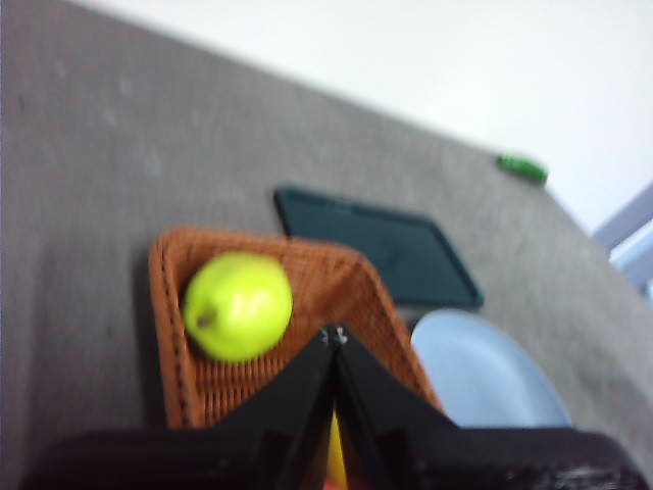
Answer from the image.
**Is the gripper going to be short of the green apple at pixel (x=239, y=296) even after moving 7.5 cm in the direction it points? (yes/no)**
yes

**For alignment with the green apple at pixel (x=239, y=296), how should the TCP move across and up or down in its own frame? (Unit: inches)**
2.4 in left, 2.4 in down

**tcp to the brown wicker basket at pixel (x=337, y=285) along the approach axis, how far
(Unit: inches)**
10.5 in

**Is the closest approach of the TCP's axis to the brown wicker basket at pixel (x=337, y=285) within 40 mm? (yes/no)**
no

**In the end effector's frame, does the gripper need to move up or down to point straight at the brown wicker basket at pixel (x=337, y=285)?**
down

